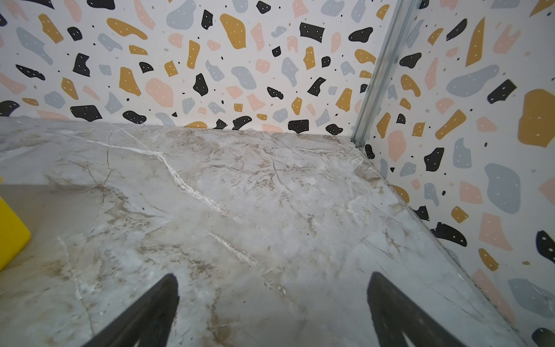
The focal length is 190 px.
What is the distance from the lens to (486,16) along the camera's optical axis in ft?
0.923

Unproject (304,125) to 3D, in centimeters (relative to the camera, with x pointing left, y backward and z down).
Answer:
(-6.9, -51.3, -11.9)

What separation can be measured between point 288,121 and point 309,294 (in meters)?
0.388

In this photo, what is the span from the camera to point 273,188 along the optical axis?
31.3 centimetres

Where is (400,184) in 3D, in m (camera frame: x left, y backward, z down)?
(-0.257, -0.415, 0.021)

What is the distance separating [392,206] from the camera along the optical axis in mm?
314

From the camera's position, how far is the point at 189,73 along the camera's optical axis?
0.418 metres

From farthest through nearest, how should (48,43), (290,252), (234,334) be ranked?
(48,43) > (290,252) > (234,334)

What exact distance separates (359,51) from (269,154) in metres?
0.300

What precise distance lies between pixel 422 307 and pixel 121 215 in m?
0.349

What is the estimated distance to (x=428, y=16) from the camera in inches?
14.28

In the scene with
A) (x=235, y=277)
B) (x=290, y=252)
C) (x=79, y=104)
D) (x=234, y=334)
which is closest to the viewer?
(x=234, y=334)

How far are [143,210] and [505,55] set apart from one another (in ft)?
1.667

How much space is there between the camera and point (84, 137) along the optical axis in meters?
0.359

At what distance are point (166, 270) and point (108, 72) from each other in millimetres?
428

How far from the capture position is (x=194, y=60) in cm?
40.6

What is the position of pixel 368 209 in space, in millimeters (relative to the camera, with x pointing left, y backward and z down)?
(-137, -300, 52)

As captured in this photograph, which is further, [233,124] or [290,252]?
[233,124]

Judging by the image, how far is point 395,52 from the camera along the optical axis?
1.375ft

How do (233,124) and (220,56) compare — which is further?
(233,124)

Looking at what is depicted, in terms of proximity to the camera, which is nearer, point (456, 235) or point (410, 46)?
point (456, 235)

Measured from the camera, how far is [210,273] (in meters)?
0.198

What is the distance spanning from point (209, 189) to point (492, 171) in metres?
0.394
